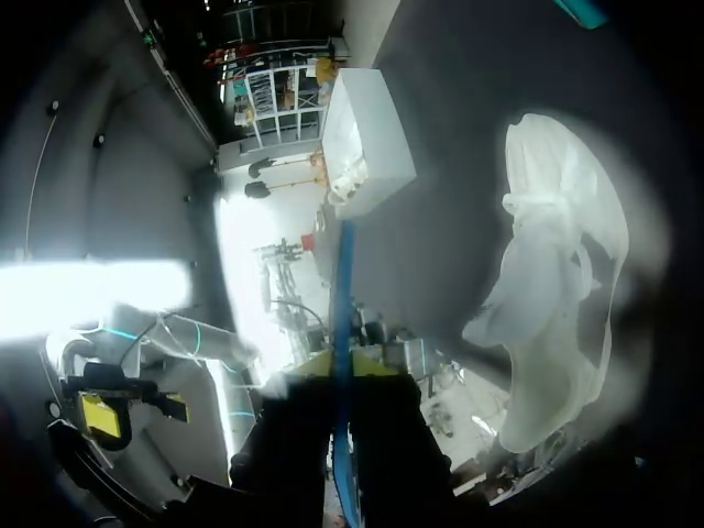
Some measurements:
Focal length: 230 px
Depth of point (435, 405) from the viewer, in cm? approximately 205.3cm
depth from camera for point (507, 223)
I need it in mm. approximately 226mm
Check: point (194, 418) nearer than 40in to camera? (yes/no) no
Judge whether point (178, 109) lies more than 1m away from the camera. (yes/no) yes
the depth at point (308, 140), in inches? approximately 180.1in
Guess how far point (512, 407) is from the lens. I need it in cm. approximately 14.8cm
